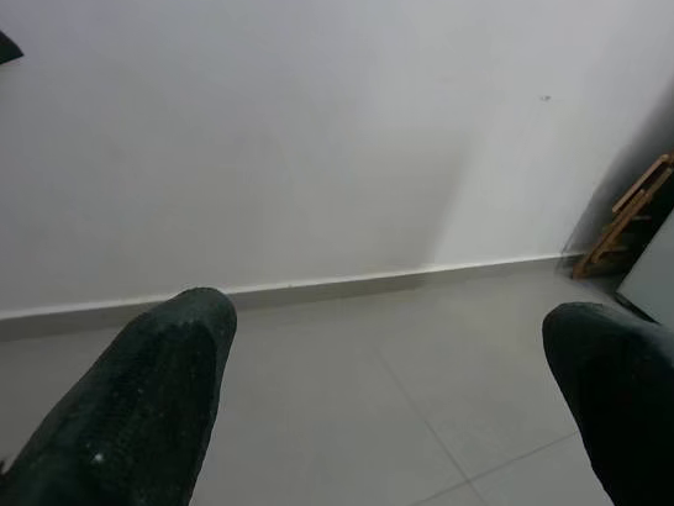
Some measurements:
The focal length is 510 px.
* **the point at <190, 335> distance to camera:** 79mm.
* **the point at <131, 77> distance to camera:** 795mm.
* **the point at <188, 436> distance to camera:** 75mm.
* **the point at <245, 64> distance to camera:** 849mm.
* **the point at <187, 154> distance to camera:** 897mm.
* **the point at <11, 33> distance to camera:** 702mm.
